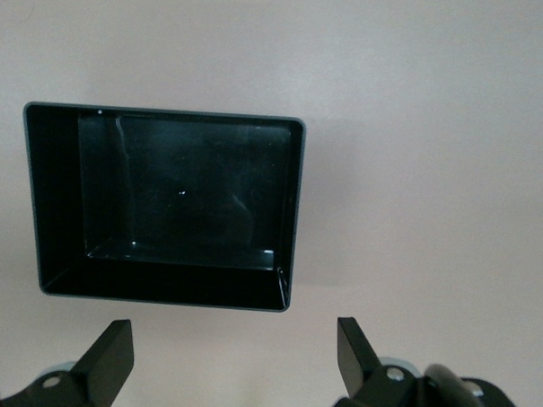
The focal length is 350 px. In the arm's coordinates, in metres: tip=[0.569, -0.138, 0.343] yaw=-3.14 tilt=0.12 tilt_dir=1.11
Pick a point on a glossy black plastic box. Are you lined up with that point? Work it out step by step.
Glossy black plastic box: at (161, 205)
Spot straight below the gripper: (260, 185)
Error right in the image ≈ -0.149 m
Error up in the image ≈ -0.030 m
Image right, in the arm's axes = (cos(yaw), sin(yaw)) = (cos(-3.14), sin(-3.14)) = (-1.000, -0.002)
Image up, in the arm's axes = (-sin(yaw), cos(yaw)) = (0.002, -1.000)
Move = error right × image right + error up × image up = -0.149 × (-1.000, -0.002) + (-0.030) × (0.002, -1.000) = (0.149, 0.030) m
Goal = tip + move = (0.569, -0.138) + (0.149, 0.030) = (0.718, -0.108) m
Distance to move = √(0.149² + 0.030²) = 0.152 m
Lined up (within 0.02 m)? 0.152 ≥ 0.02, so no
